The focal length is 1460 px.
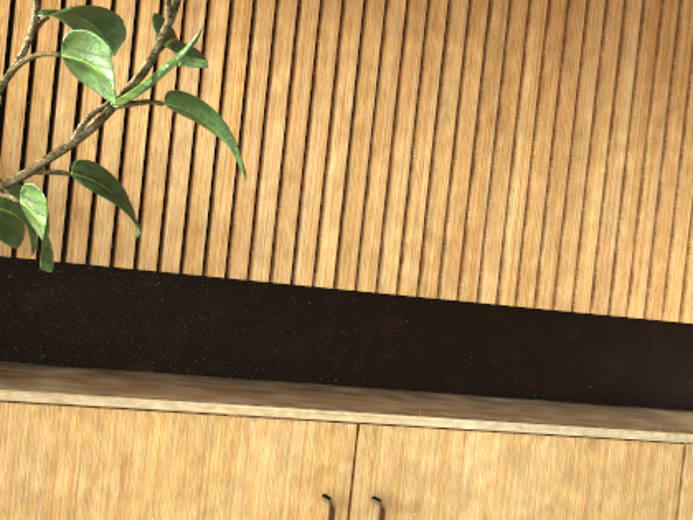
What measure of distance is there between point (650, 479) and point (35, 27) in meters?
3.24

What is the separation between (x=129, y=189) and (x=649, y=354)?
225 cm

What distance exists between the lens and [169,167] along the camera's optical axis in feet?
16.8

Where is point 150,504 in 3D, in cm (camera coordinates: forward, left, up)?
(448, 59, -74)

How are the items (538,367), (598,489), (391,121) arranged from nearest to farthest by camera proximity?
(598,489), (391,121), (538,367)

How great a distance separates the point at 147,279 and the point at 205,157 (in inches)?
19.8

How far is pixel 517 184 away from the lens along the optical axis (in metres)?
5.48

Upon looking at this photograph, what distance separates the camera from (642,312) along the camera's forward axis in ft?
18.6

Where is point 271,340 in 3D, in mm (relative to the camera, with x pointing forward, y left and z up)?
(5419, 275, -299)

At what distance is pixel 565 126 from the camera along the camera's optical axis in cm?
553

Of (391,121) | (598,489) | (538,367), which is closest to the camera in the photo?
(598,489)

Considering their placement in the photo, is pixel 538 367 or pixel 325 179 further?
pixel 538 367

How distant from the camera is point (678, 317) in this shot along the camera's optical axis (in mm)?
5759

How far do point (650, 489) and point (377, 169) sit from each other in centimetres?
150

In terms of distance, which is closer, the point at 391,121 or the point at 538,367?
the point at 391,121

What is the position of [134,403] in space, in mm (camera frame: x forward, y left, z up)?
(4442, 636, -433)

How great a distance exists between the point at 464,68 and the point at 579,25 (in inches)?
19.6

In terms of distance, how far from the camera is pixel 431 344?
18.4 ft

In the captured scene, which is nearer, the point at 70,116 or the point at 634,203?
the point at 70,116

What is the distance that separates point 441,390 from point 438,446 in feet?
2.87

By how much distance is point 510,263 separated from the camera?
5.49 m

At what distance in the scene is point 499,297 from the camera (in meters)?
5.49

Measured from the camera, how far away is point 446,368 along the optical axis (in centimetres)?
564
